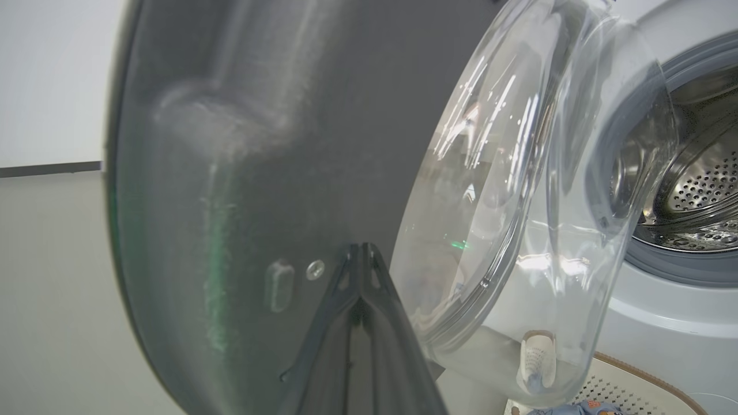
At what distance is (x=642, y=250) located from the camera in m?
0.384

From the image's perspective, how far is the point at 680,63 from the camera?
27.6 centimetres

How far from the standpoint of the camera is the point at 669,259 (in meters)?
0.372

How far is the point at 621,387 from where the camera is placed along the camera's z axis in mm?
435

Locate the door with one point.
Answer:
(242,173)

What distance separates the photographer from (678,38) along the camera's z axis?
26.8cm

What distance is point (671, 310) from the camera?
388mm

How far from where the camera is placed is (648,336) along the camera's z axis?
0.412 meters
